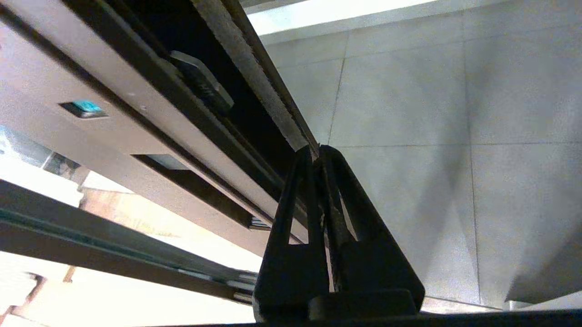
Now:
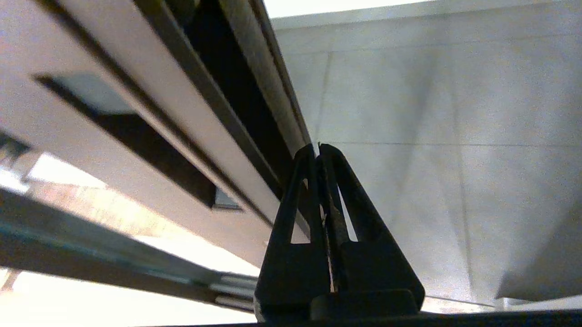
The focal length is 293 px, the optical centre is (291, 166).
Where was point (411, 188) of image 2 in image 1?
[420, 190]
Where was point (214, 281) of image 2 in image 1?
[232, 279]
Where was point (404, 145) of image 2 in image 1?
[414, 146]
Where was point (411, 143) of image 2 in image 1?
[421, 144]
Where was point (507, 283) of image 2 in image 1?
[517, 286]
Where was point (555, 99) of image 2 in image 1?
[579, 92]
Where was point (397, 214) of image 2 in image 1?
[405, 216]
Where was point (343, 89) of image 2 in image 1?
[356, 93]
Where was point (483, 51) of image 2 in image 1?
[500, 47]
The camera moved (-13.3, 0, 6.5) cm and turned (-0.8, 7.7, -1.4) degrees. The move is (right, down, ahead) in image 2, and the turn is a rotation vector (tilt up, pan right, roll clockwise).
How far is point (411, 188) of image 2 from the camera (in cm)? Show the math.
Match in image 1: (420, 190)
Lens distortion: small
With the camera's turn undone = (420, 190) rotated by (0.8, -7.7, 1.4) degrees = (375, 187)
Parallax in x = 375 - 411 = -36 px
Pixels from centre = 375 - 291 = 84 px
Depth = (focal length × move right - pixels from centre × move ahead) / parallax = (293 × (-13.3) - 84 × 6.5) / (-36) = (-3896.9 - 546) / (-36) = -4442.9 / (-36) = 123.4 cm
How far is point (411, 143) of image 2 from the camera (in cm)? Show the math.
Match in image 1: (421, 144)
Lens distortion: small
With the camera's turn undone = (421, 144) rotated by (0.8, -7.7, 1.4) degrees = (377, 144)
Parallax in x = 377 - 411 = -34 px
Pixels from centre = 377 - 291 = 86 px
Depth = (focal length × move right - pixels from centre × move ahead) / parallax = (293 × (-13.3) - 86 × 6.5) / (-34) = (-3896.9 - 559) / (-34) = -4455.9 / (-34) = 131.1 cm
